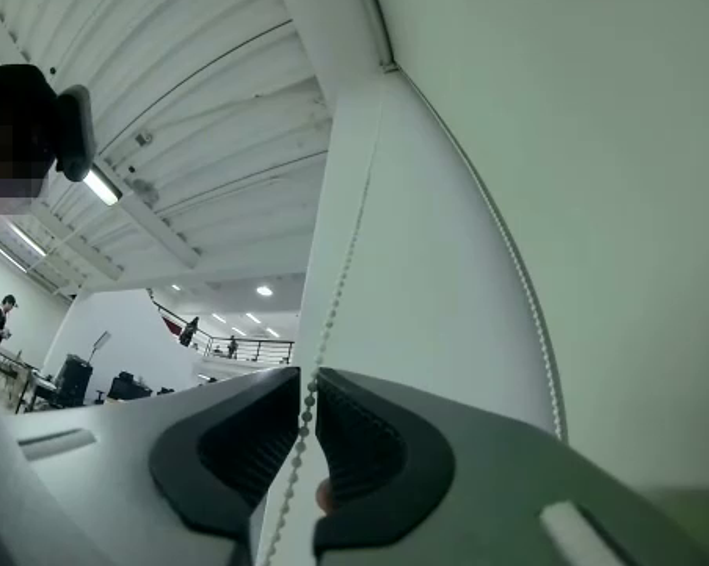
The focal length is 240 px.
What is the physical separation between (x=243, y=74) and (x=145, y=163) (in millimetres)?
1036

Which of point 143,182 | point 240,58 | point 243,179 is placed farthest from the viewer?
point 243,179

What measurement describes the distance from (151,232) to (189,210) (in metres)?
0.439

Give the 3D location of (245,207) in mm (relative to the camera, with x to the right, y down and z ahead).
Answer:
(-786, -546, 1543)

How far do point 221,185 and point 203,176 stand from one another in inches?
5.86

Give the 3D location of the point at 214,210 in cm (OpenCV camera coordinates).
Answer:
(-107.0, -54.7, 155.9)

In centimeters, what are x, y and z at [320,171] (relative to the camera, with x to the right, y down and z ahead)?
(-19.0, -66.9, 131.6)

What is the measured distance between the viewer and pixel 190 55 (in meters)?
0.668

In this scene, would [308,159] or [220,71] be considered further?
[308,159]

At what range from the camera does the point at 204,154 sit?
116.1cm

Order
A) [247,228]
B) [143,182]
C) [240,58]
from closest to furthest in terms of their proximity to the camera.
1. [240,58]
2. [143,182]
3. [247,228]

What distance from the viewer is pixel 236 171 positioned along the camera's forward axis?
128.8 cm

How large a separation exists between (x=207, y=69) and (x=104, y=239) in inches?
98.98

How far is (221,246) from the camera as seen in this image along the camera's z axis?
191.6cm

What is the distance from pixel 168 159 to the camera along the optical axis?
1.152m

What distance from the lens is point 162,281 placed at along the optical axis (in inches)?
82.15

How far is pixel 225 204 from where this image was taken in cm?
151.2

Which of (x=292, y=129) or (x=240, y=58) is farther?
(x=292, y=129)

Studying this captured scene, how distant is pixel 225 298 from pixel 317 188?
3.633 metres

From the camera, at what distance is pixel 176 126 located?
3.200 feet

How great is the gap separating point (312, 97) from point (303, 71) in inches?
5.51

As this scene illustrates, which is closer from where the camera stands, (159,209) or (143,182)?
(143,182)

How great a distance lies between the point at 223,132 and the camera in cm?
105.8
